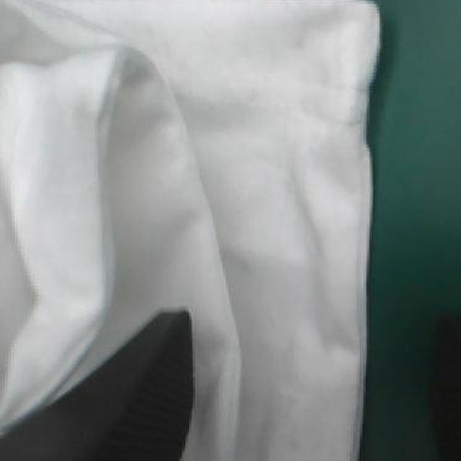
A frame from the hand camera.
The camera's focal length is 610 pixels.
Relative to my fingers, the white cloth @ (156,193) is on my left.
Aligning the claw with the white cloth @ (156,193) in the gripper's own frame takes 1.3 in to the left and 1.2 in up.
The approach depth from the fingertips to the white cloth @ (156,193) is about 0.6 in.
